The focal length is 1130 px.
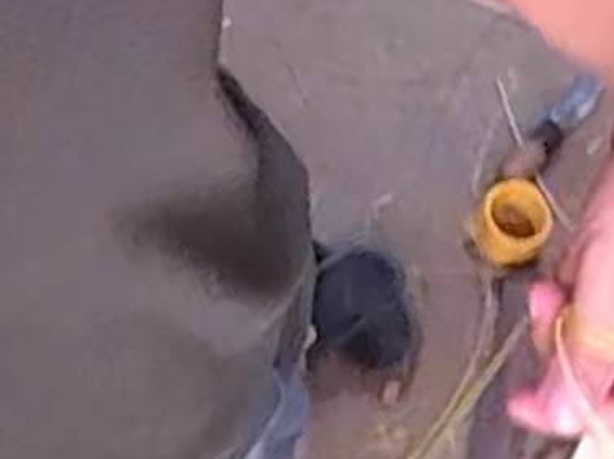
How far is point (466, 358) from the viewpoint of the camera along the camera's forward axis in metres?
1.550

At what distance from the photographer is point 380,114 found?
65.75 inches

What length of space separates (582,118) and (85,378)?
1446 mm

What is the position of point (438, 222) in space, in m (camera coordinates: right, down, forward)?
(0.189, -0.011, 1.627)

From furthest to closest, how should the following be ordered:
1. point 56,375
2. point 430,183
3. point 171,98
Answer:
1. point 430,183
2. point 56,375
3. point 171,98

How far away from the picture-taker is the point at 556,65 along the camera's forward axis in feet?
5.588

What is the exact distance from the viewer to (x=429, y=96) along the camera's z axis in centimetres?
168.5

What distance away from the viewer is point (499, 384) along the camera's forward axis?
152.0 cm

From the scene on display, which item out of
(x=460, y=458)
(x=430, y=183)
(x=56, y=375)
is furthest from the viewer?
(x=430, y=183)

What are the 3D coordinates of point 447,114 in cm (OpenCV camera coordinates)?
(20.7, -17.0, 168.1)

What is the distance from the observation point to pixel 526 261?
62.50 inches

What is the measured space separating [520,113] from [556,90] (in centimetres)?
6.5

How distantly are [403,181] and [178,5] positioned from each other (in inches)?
53.13

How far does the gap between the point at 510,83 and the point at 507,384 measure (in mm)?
464

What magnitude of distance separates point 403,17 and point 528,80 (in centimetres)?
21.1

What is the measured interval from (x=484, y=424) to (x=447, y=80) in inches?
20.24

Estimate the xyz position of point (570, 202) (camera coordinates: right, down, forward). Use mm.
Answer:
(392, -40, 1690)

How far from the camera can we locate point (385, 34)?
66.59 inches

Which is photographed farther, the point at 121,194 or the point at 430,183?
the point at 430,183

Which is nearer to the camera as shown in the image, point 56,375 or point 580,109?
point 56,375

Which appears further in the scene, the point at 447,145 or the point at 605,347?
the point at 447,145

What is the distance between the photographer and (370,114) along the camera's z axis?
5.475 ft

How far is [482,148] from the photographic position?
5.482 ft
